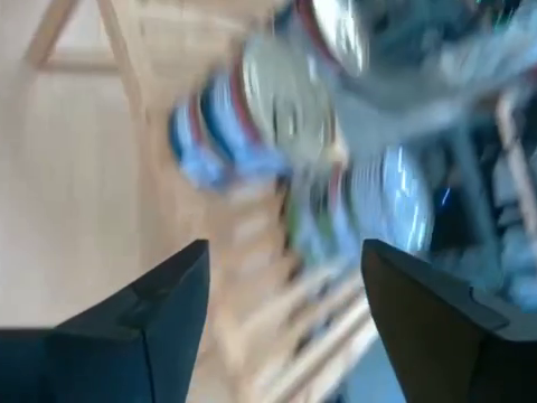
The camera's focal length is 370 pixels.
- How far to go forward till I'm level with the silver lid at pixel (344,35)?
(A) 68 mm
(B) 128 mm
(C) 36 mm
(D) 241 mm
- (D)
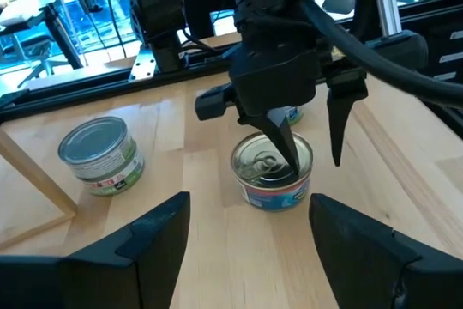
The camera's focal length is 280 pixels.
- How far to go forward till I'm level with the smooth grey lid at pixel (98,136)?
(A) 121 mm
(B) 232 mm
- (B)
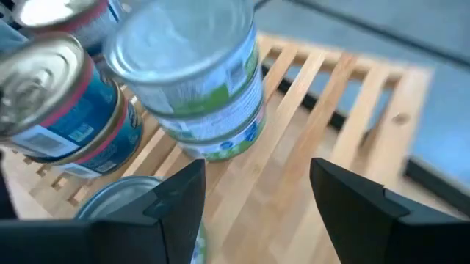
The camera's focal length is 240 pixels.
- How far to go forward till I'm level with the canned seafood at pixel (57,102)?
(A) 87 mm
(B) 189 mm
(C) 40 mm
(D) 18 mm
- (C)
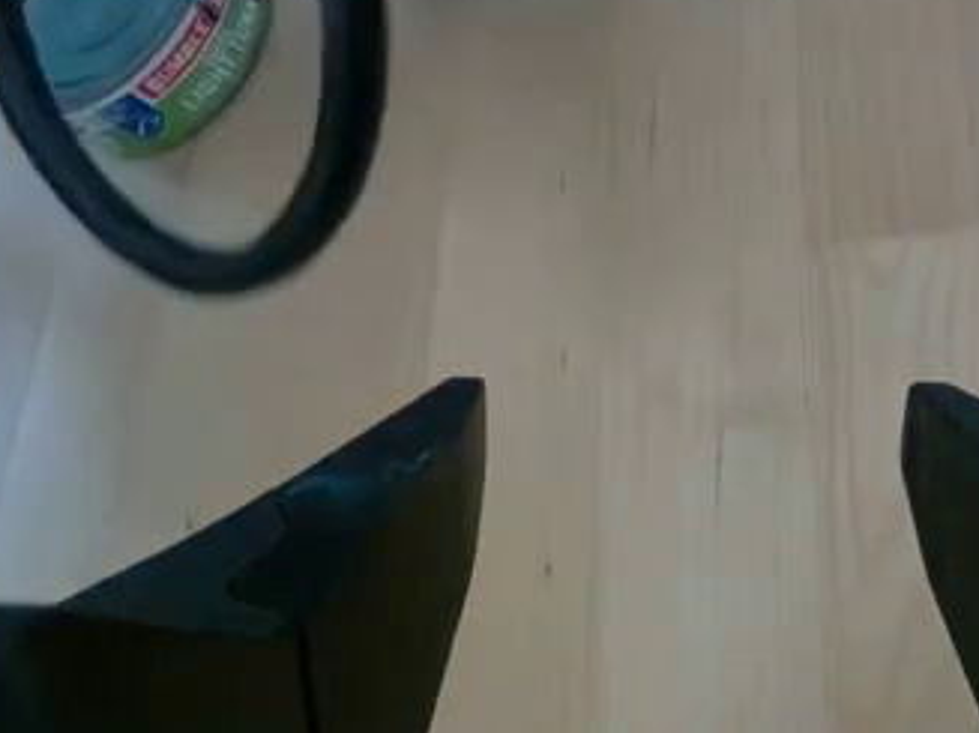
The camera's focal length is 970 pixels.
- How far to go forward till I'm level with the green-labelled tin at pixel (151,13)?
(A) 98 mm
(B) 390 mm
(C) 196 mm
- (C)
